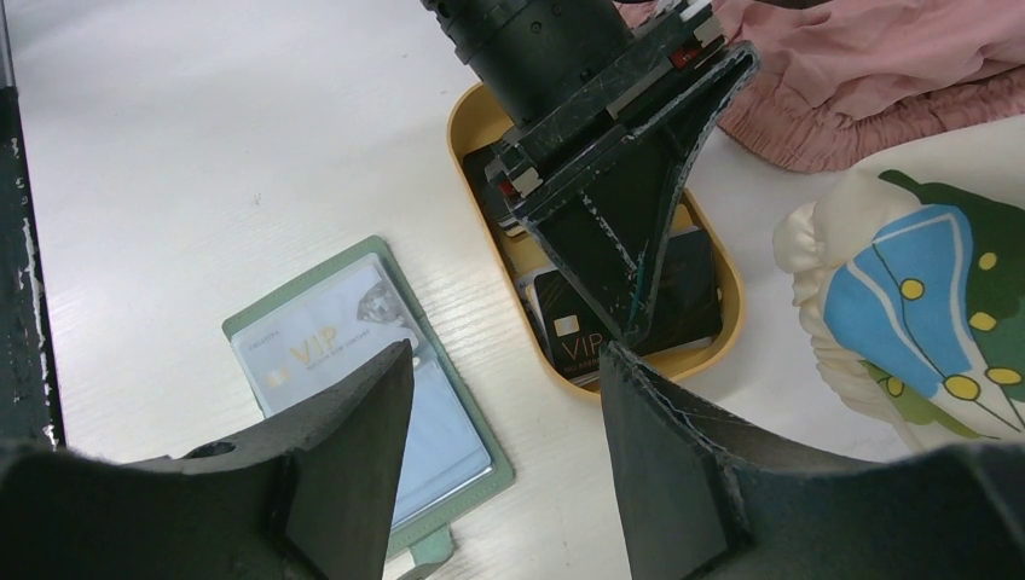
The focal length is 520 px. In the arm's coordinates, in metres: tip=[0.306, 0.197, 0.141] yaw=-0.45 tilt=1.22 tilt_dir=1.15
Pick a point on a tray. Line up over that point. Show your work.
Tray: at (575, 384)
Where the gripper would land: (526, 405)
Error right in the image ≈ 0.026 m
Error up in the image ≈ 0.007 m
Image right, in the arm's axes = (cos(yaw), sin(yaw)) = (cos(-0.45), sin(-0.45)) = (0.900, -0.435)
Image up, in the arm's axes = (-sin(yaw), cos(yaw)) = (0.435, 0.900)
Move = error right · image right + error up · image up = 0.026 · (0.900, -0.435) + 0.007 · (0.435, 0.900) = (0.026, -0.005) m
Goal = tip + move = (0.306, 0.197) + (0.026, -0.005) = (0.332, 0.192) m
Distance to move = √(0.026² + (-0.005)²) = 0.026 m
Lined up before the move (within 0.02 m)? 0.026 ≥ 0.02, so no
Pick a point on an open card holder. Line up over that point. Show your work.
Open card holder: at (326, 338)
Where the gripper would land: (526, 405)
Error right in the image ≈ -0.107 m
Error up in the image ≈ 0.035 m
Image right, in the arm's axes = (cos(yaw), sin(yaw)) = (cos(-0.45), sin(-0.45)) = (0.900, -0.435)
Image up, in the arm's axes = (-sin(yaw), cos(yaw)) = (0.435, 0.900)
Move = error right · image right + error up · image up = -0.107 · (0.900, -0.435) + 0.035 · (0.435, 0.900) = (-0.081, 0.078) m
Goal = tip + move = (0.306, 0.197) + (-0.081, 0.078) = (0.225, 0.275) m
Distance to move = √((-0.081)² + 0.078²) = 0.112 m
Lined up before the move (within 0.02 m)? 0.112 ≥ 0.02, so no
